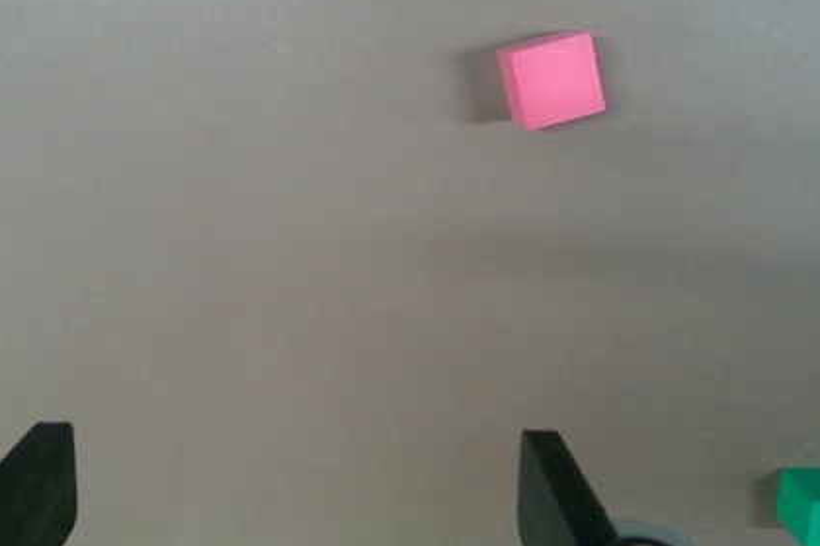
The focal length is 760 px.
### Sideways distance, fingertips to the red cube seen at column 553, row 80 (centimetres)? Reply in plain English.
Best guess: 16.1 cm right.

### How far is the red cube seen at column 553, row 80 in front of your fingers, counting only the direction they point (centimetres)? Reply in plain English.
I'd say 39.9 cm.

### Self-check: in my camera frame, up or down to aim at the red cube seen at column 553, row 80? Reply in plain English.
Up from the camera's view.

